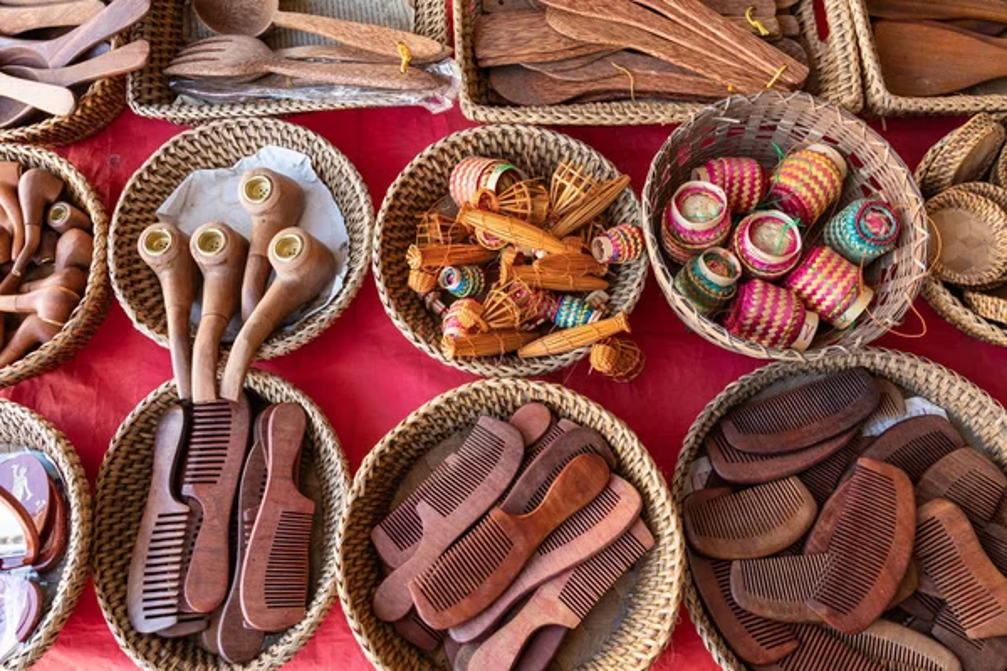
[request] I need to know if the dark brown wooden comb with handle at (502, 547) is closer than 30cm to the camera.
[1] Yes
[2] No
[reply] 2
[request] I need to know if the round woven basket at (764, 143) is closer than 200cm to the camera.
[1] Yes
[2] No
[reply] 1
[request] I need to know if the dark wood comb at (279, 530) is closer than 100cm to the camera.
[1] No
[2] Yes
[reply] 2
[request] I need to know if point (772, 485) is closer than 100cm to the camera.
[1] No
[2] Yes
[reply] 2
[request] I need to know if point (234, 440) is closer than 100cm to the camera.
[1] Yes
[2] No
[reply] 1
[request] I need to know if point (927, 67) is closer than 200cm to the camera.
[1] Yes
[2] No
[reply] 1
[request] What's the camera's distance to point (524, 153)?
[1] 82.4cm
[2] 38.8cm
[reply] 1
